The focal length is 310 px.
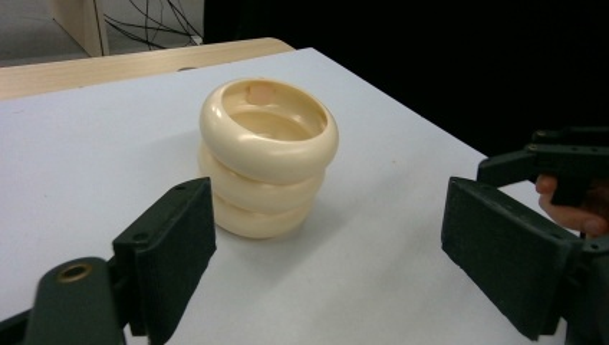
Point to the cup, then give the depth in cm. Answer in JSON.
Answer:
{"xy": [266, 154], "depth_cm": 19.7}

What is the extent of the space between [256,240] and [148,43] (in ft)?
6.334

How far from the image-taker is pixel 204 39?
5.338 feet

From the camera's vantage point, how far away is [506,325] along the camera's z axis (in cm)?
26.7

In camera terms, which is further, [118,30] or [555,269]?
[118,30]

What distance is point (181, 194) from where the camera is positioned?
0.085 metres

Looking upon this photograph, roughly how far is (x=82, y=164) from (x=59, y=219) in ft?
0.194

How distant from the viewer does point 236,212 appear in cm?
23.7

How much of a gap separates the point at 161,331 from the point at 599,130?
293 mm

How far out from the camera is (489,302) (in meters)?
0.281

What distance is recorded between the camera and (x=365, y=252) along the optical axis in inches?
11.20

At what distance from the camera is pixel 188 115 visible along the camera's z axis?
0.357 metres

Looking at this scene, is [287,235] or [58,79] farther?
[58,79]

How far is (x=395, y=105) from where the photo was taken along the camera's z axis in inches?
20.58

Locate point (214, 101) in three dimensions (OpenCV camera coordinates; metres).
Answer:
(-0.062, -0.049, 0.215)

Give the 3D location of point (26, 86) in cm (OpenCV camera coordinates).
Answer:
(-31.4, -9.7, 34.9)

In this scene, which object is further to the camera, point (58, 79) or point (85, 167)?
point (58, 79)

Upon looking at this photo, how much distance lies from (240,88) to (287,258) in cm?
14.2
